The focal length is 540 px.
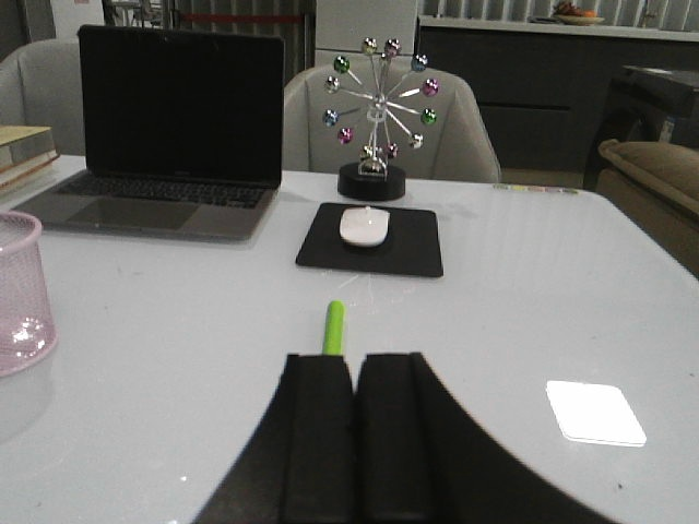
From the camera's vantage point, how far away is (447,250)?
0.65 metres

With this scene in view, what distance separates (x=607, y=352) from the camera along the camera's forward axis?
467 millimetres

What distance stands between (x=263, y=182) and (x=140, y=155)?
0.631ft

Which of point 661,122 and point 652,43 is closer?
point 661,122

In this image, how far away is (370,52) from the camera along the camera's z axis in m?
0.77

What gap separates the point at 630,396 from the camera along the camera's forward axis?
413 millimetres

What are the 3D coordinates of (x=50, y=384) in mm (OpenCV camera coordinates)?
(-215, 99, 395)

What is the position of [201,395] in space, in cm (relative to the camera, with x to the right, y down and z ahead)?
(-10.5, 10.6, 39.1)

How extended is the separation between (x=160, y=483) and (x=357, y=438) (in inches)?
10.85

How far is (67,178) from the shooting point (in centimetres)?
78.7

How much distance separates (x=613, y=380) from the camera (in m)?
0.43

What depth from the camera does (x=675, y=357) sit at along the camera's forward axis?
465mm

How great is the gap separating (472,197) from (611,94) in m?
1.63

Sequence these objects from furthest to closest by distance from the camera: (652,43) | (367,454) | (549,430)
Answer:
(652,43) → (549,430) → (367,454)

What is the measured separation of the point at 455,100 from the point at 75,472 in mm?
856

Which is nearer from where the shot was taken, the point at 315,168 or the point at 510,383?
the point at 510,383

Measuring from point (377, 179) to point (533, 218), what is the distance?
0.23 m

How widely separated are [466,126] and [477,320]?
549 mm

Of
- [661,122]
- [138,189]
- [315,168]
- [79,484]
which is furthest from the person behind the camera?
[661,122]

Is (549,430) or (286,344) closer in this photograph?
(549,430)

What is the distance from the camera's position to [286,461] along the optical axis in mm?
83

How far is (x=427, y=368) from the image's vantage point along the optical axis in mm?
108

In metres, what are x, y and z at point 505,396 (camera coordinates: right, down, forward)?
(0.120, 0.111, 0.406)
